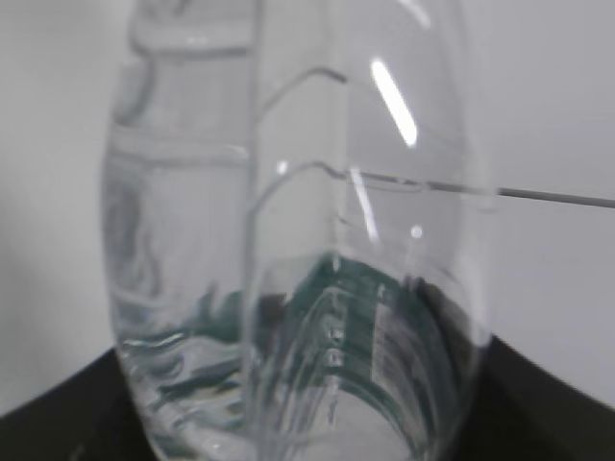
(1) What's the distance from my viewpoint to the surface at [539, 245]?
Options: 0.28 m | 0.58 m | 0.13 m
Solution: 0.28 m
(2) Find the distance between the surface at [564, 76] and the camera.
Options: 0.28 m | 0.60 m | 1.30 m | 2.82 m
Solution: 0.28 m
(3) In three-dimensional space, how far apart are the surface at [564, 76] and the surface at [441, 447]?
Options: 0.25 m | 0.42 m | 0.15 m | 0.09 m
Solution: 0.25 m
